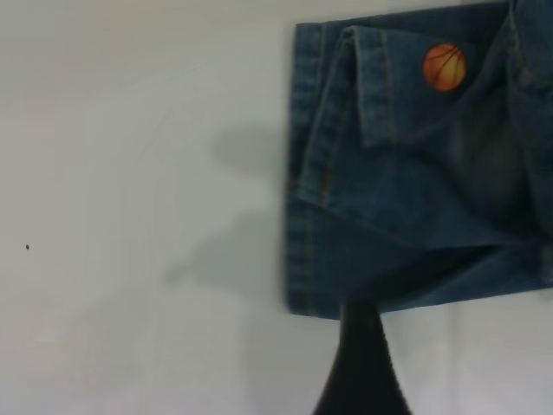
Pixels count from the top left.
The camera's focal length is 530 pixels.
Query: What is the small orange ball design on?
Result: The blue denim fabric
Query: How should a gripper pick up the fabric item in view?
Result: Pinch a raised fold or edge of the cloth firmly and lift it slowly.
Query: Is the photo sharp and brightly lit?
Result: No, it is rather dim and somewhat blurry, with soft shadows on the pale surface.
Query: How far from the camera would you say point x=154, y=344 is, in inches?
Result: 12.0
